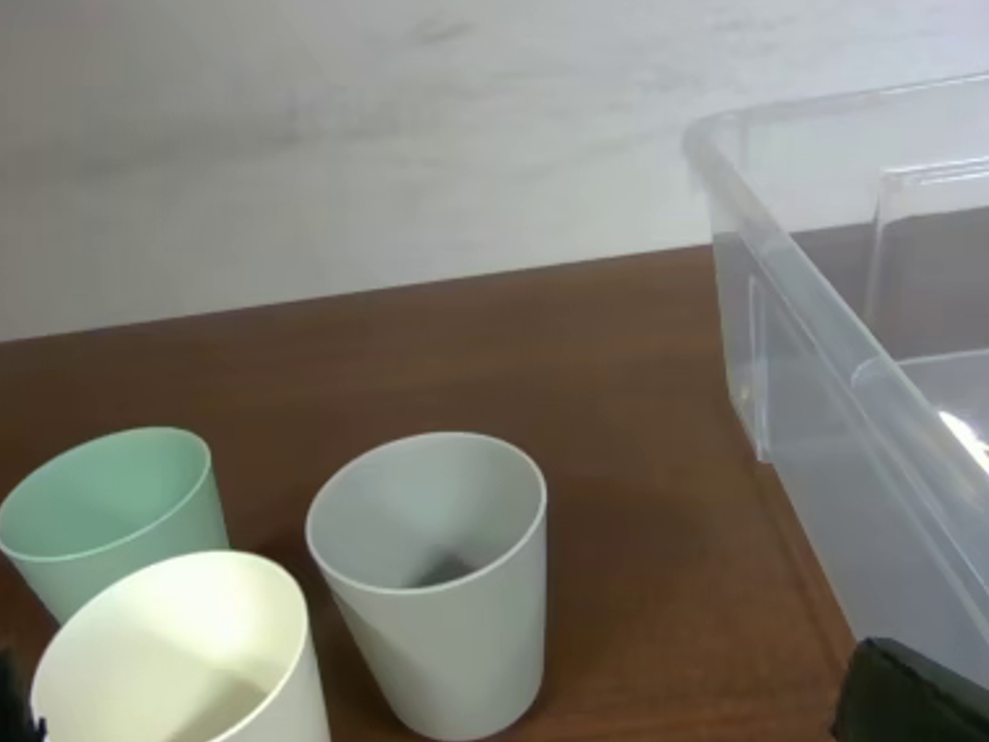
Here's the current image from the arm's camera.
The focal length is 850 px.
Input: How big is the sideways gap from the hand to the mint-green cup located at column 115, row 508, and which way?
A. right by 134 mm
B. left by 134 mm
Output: B. left by 134 mm
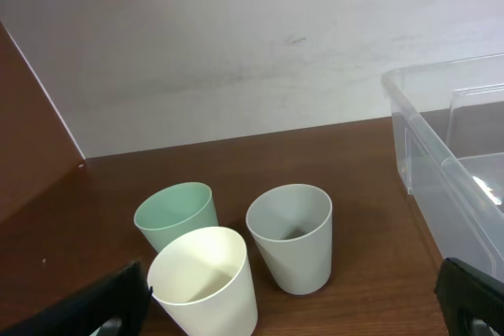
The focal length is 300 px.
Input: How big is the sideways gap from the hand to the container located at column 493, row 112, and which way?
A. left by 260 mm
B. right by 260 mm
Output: B. right by 260 mm
